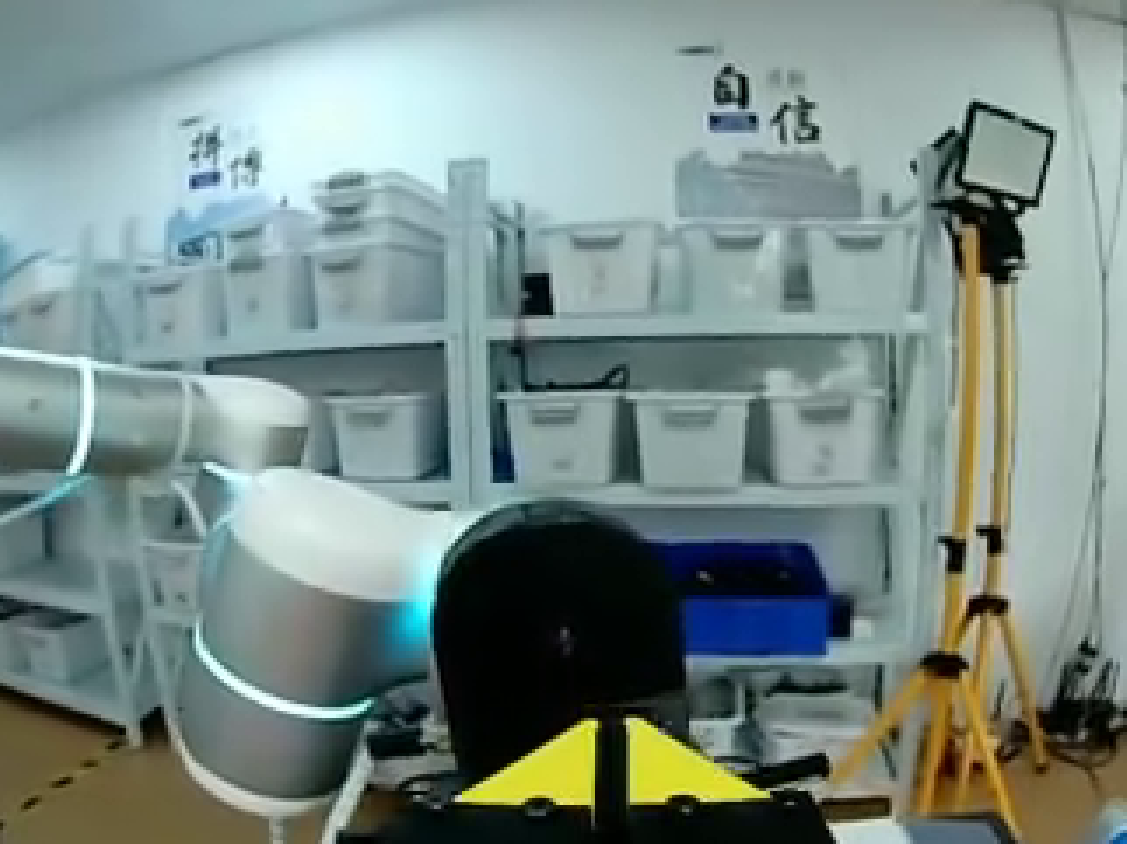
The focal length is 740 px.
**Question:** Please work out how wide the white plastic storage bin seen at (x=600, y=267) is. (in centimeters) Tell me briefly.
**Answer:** 26.7 centimetres, roughly.

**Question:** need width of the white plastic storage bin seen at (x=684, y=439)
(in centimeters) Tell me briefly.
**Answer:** Around 24.7 centimetres across.

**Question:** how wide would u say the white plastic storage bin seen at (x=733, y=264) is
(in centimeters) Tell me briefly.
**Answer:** About 23.7 centimetres.

